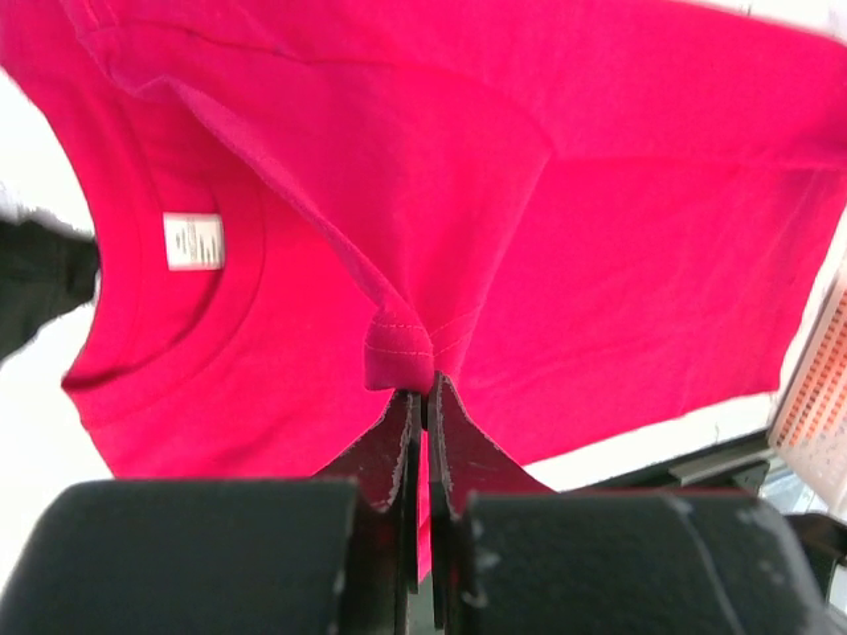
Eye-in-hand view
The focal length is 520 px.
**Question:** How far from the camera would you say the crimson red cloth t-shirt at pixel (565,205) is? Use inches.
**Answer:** 13.9

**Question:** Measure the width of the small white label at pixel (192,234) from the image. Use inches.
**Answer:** 1.0

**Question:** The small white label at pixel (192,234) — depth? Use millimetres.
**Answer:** 253

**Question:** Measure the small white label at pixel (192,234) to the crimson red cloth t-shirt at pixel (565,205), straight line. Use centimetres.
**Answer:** 23.5

